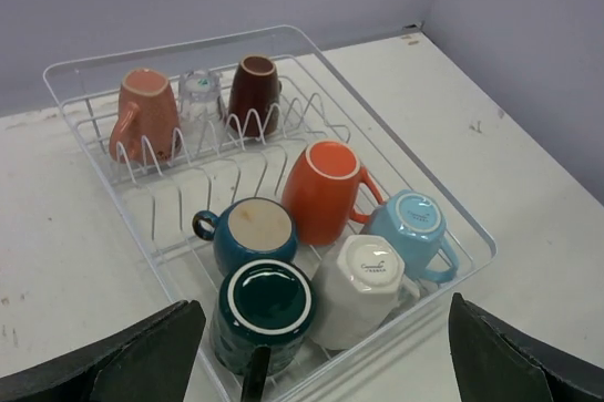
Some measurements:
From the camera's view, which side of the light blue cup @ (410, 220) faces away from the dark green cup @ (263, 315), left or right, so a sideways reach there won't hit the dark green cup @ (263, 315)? Right
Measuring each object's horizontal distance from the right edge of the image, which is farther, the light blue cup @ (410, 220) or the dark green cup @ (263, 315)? The dark green cup
